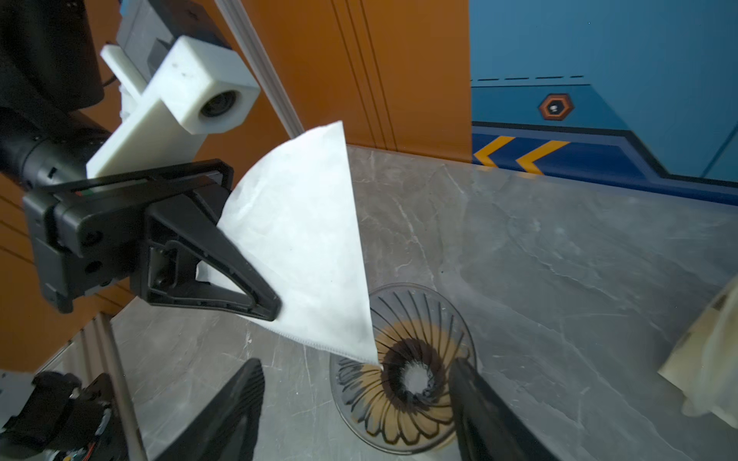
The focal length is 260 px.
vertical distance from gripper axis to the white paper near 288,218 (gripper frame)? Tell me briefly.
The white paper near 288,218 is 3.3 cm up.
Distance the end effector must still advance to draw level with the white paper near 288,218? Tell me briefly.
Looks like 5.3 cm.
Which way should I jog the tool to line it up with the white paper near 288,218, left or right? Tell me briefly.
Confirmed: left.
